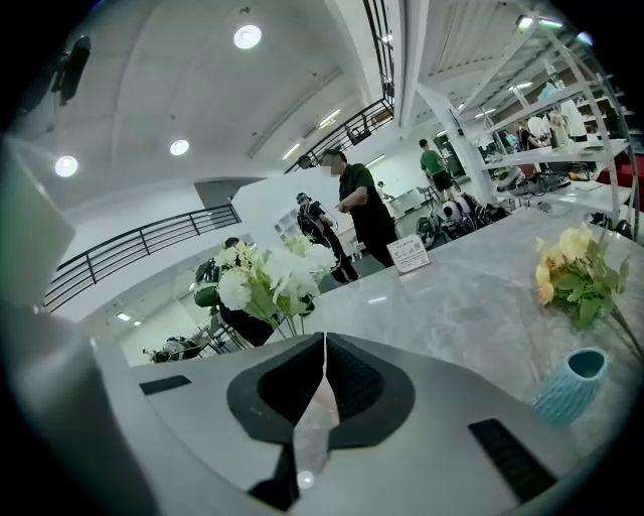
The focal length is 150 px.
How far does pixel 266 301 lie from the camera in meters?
0.170

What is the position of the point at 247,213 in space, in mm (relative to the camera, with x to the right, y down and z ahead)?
(-2361, -1424, 4179)

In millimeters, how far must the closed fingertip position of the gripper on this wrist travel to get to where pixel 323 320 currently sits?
455

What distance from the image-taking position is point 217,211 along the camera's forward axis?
4189 millimetres

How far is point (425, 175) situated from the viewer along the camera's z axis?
3.845m

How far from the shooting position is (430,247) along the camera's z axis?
207.4 centimetres

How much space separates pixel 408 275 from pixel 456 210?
8.289 feet

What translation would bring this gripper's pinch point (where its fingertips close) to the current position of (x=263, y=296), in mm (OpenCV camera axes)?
(-65, -11, 59)

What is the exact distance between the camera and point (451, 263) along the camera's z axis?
38.9 centimetres

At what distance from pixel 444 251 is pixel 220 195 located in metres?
6.099

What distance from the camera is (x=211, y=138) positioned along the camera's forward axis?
333.5 cm

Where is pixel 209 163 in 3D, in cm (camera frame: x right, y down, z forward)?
(-403.7, -337.6, 402.0)

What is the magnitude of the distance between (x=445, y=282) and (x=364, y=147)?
502.9cm

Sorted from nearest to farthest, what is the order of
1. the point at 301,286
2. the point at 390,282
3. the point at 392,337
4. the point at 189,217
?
1. the point at 301,286
2. the point at 392,337
3. the point at 390,282
4. the point at 189,217

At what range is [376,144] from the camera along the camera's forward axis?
3.792 m

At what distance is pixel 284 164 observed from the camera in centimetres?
550.6

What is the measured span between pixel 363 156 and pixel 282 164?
3.380m

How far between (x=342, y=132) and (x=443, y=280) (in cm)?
547.4

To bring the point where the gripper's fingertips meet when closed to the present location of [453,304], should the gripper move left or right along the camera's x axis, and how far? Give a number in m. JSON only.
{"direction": "right", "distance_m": 0.288}

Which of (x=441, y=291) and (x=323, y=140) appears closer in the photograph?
(x=441, y=291)

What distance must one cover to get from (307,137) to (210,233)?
4856mm

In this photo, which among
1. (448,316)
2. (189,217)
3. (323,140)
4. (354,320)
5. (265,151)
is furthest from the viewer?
(265,151)

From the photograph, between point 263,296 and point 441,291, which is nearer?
point 263,296

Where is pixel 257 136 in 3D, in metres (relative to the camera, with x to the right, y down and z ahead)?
(-2.568, -4.658, 4.501)

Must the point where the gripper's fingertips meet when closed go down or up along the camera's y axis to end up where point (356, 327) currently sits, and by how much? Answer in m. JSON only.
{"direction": "down", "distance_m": 0.134}

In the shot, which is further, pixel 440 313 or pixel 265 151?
pixel 265 151

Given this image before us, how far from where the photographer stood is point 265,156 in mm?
5315
